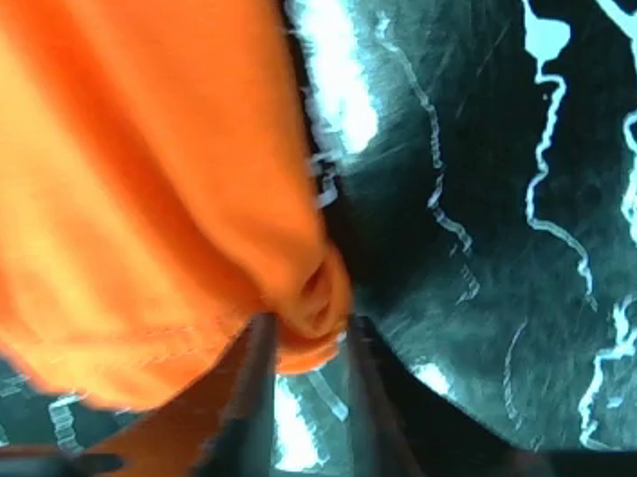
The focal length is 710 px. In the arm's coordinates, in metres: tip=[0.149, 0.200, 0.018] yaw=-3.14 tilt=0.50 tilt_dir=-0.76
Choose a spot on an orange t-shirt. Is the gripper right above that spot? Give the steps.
Orange t-shirt: at (18, 141)
Spot straight below the gripper: (309, 332)
Gap right in the picture ≈ -0.064 m
Gap up in the picture ≈ 0.035 m
Picture right, in the arm's axes = (cos(yaw), sin(yaw)) = (cos(-3.14), sin(-3.14)) = (-1.000, -0.002)
Picture up, in the arm's axes = (-sin(yaw), cos(yaw)) = (0.002, -1.000)
Move = gap right × picture right + gap up × picture up = -0.064 × (-1.000, -0.002) + 0.035 × (0.002, -1.000) = (0.064, -0.035) m
Target = tip + move = (0.149, 0.200) + (0.064, -0.035) = (0.213, 0.165) m
Length of the move = √(0.064² + (-0.035)²) = 0.073 m
Lined up (within 0.02 m)? 0.073 ≥ 0.02, so no
